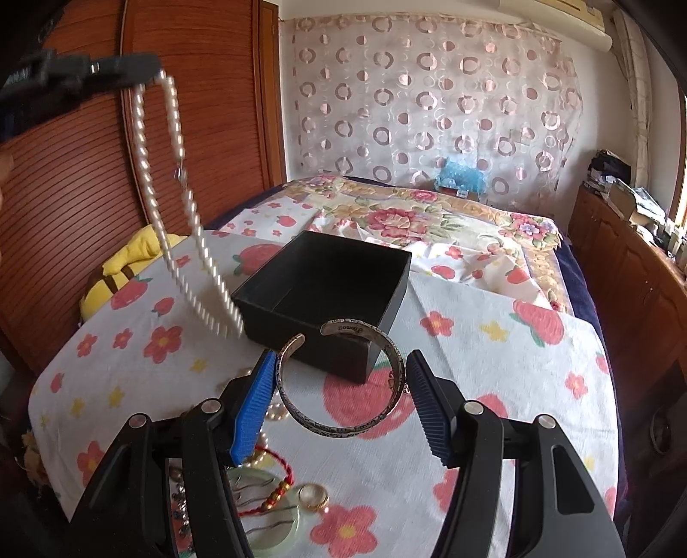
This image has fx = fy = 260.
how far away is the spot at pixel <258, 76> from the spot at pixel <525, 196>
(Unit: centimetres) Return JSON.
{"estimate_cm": 191.1}

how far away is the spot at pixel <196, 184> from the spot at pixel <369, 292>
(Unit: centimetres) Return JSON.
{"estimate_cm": 96.4}

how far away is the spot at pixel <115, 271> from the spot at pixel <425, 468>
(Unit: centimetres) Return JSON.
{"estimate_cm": 72.2}

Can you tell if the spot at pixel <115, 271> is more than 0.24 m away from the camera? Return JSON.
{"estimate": true}

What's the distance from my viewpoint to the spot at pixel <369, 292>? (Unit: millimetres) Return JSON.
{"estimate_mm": 291}

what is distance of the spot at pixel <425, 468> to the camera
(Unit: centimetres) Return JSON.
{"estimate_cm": 15.0}

